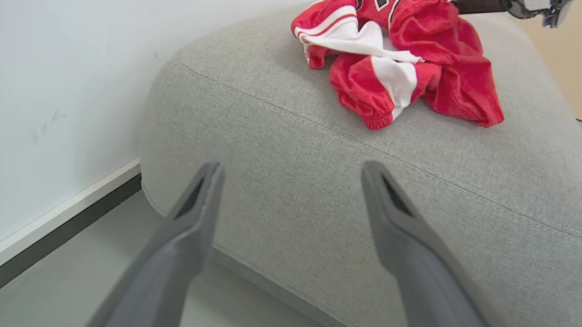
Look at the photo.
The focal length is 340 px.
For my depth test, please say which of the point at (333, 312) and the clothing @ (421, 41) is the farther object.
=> the point at (333, 312)
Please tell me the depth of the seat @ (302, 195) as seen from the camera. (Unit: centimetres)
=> 35.0 cm
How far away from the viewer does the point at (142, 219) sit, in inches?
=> 22.9 in
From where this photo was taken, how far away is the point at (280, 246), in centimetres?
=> 39.1 cm
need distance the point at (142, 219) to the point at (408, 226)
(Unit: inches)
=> 22.9 in
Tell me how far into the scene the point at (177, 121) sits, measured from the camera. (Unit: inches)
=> 15.4 in
